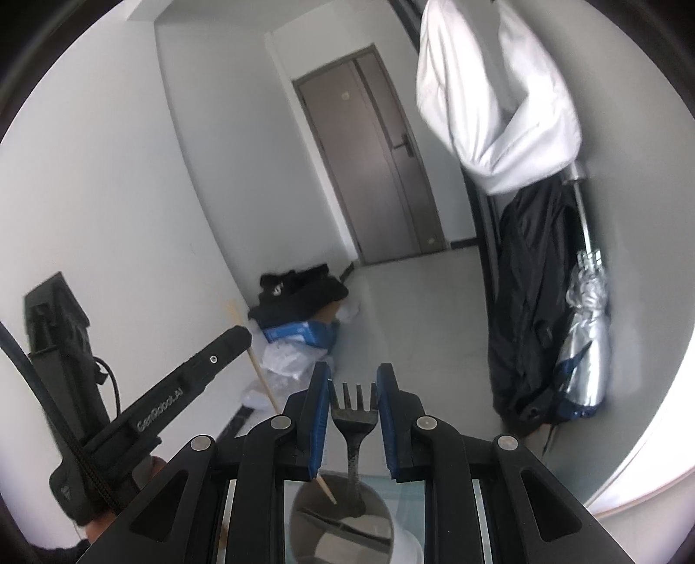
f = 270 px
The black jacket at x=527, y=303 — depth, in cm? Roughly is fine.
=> 29 cm
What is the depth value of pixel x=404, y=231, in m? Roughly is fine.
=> 2.31 m
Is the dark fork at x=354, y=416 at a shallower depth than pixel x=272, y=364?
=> Yes
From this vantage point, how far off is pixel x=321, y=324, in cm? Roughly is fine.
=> 140 cm
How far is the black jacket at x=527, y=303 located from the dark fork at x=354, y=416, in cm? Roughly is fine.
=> 28 cm
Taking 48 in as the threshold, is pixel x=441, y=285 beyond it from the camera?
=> Yes
